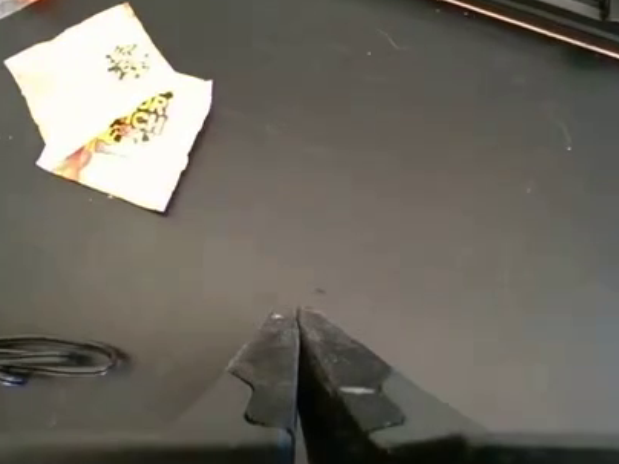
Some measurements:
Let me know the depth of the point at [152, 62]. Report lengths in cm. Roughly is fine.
The point at [152, 62] sits about 26 cm away.
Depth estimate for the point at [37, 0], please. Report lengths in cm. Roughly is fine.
29 cm, roughly.
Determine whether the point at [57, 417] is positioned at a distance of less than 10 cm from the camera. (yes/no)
no
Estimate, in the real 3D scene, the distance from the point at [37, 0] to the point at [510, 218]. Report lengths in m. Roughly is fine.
They're about 0.31 m apart.
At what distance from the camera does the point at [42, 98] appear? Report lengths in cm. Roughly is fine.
26 cm from the camera.
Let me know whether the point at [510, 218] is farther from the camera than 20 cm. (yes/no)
yes
